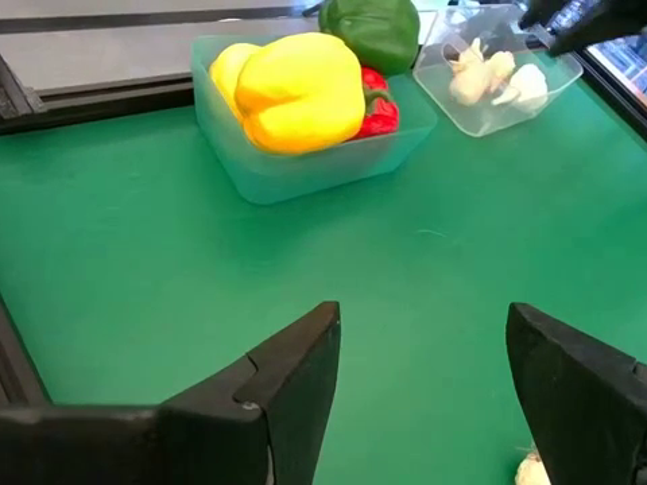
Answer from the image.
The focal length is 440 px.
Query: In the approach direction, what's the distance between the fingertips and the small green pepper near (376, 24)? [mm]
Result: 298 millimeters.
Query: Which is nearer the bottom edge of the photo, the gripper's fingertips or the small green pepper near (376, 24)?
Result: The gripper's fingertips.
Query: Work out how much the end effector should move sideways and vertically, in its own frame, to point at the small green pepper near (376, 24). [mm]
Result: Left 6 millimeters, up 105 millimeters.
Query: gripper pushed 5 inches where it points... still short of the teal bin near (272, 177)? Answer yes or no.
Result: Yes.
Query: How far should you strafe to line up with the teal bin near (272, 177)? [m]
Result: Left 0.083 meters.
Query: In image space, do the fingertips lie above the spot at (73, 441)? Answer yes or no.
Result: Yes.
